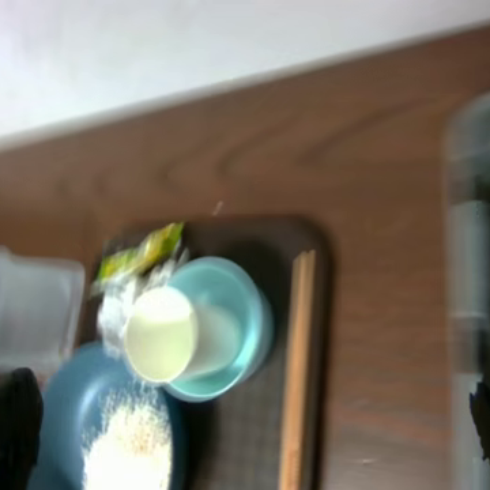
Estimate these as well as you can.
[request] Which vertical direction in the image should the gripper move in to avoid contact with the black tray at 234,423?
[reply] up
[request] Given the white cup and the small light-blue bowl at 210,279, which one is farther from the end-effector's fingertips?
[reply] the small light-blue bowl
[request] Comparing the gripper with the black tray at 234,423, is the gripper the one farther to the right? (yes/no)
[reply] yes
